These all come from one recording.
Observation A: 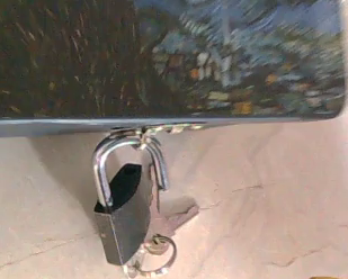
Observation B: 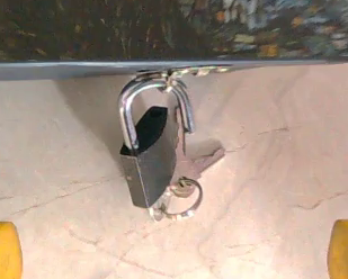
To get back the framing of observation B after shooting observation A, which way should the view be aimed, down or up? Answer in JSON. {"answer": "down"}
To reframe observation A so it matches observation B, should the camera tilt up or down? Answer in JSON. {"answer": "down"}
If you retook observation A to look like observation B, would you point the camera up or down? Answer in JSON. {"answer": "down"}
